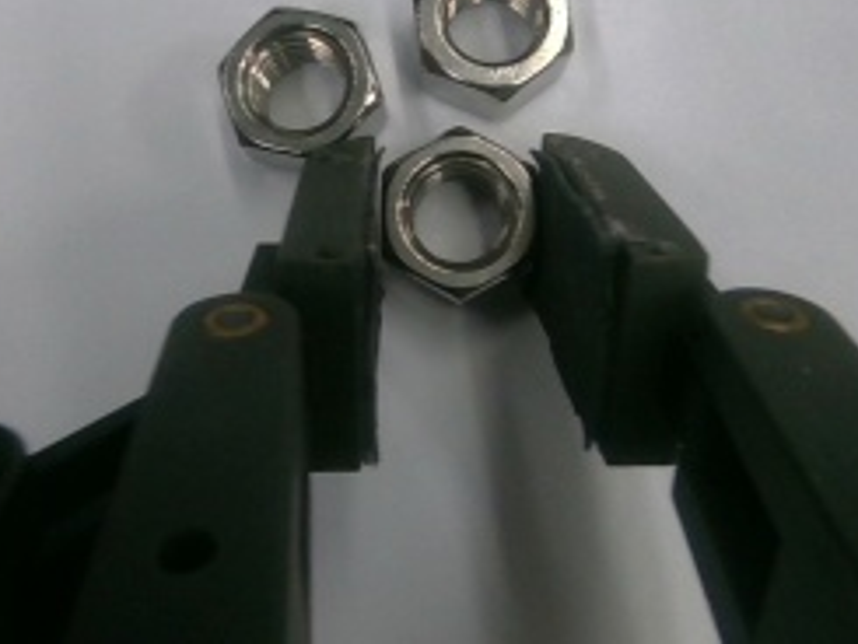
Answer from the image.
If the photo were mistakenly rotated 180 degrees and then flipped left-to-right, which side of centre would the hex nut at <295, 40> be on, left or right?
Left
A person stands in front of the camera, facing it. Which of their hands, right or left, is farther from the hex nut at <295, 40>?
Left
